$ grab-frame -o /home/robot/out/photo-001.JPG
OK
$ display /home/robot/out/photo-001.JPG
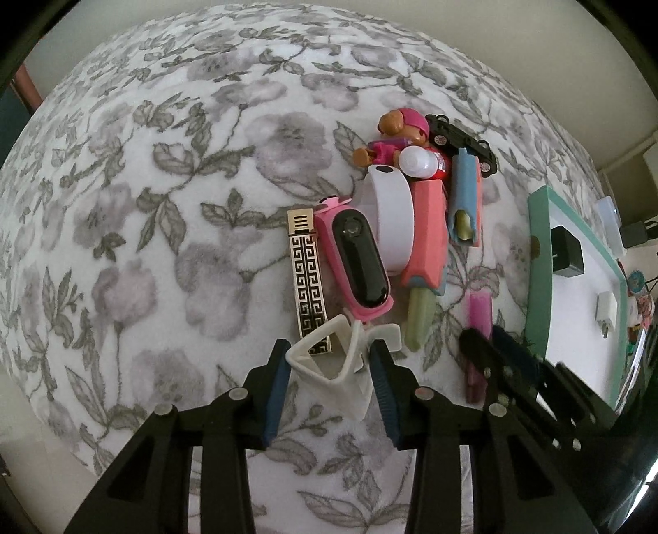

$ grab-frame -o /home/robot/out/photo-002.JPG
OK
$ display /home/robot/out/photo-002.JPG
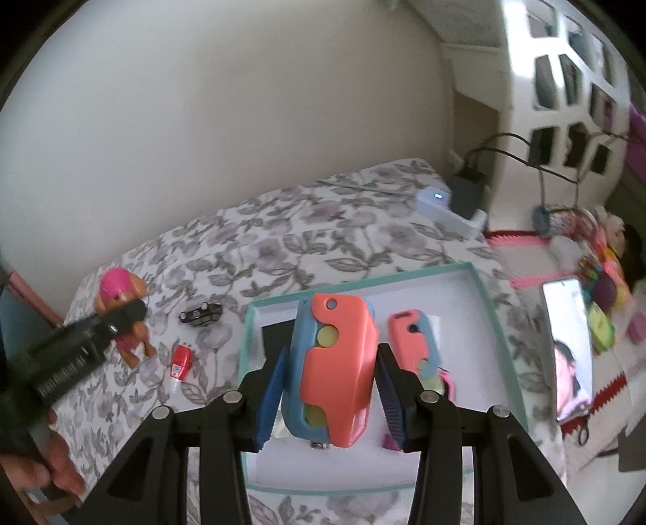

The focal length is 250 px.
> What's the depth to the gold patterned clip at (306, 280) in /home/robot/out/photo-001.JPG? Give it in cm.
13 cm
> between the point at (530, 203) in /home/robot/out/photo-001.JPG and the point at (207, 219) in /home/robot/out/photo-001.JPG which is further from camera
The point at (530, 203) in /home/robot/out/photo-001.JPG
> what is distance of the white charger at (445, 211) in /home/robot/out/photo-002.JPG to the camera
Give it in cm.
34 cm
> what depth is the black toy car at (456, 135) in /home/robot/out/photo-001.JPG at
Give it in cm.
16 cm
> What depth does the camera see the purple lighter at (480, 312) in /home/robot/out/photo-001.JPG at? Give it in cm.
15 cm
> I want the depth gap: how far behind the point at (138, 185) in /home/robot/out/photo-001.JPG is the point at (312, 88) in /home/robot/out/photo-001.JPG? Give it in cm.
4 cm
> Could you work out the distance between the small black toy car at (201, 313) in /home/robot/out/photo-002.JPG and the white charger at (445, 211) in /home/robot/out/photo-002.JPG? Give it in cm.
40 cm
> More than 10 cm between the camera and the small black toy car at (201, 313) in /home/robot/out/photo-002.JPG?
Yes
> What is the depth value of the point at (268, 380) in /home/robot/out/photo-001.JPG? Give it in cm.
9 cm
